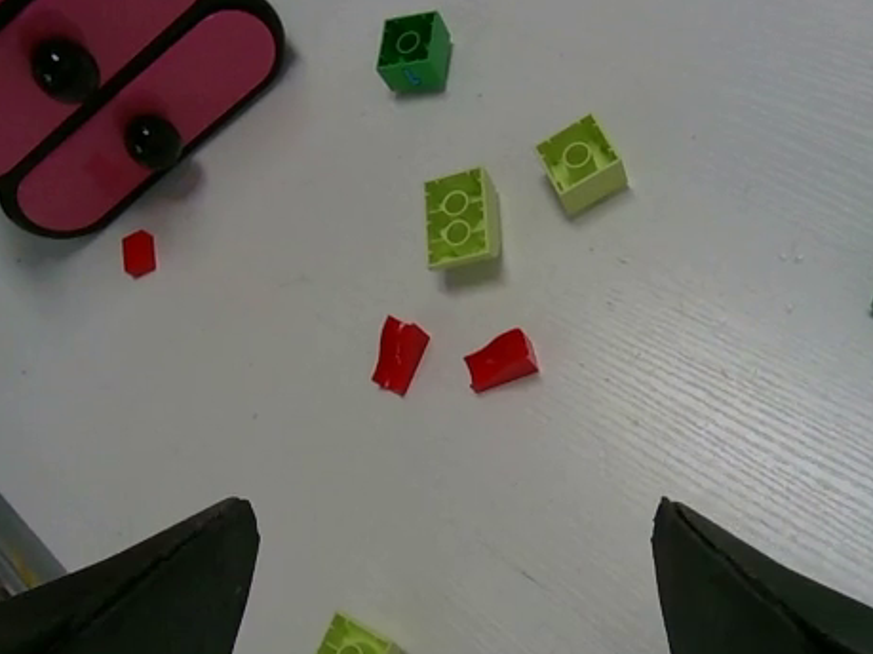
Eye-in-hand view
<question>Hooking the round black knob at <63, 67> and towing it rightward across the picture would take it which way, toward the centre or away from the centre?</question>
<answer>toward the centre</answer>
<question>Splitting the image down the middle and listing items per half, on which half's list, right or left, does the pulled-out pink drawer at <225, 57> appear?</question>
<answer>left</answer>
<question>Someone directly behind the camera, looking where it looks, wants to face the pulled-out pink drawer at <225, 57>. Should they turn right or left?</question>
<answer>left</answer>
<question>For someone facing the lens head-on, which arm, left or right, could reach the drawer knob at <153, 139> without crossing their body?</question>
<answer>right</answer>
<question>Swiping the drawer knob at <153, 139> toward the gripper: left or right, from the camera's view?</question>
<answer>right</answer>
